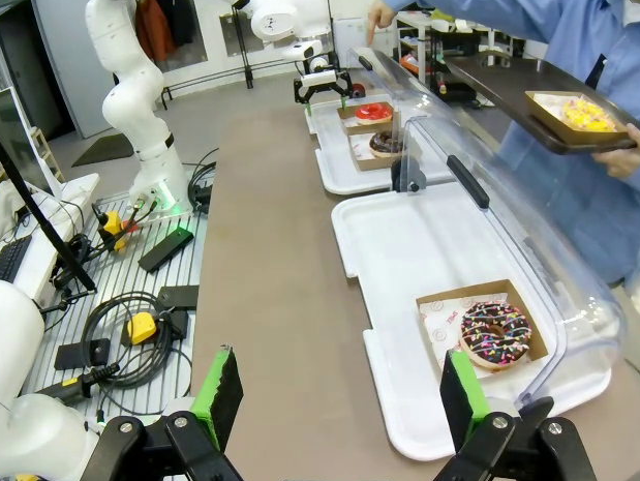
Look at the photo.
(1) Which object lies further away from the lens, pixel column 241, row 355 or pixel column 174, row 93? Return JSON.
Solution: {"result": "pixel column 174, row 93"}
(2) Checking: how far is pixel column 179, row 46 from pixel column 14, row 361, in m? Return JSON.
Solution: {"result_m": 4.207}
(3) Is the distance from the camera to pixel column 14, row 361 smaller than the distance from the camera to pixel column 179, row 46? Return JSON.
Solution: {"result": true}
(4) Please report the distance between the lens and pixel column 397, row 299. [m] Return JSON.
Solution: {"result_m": 0.520}
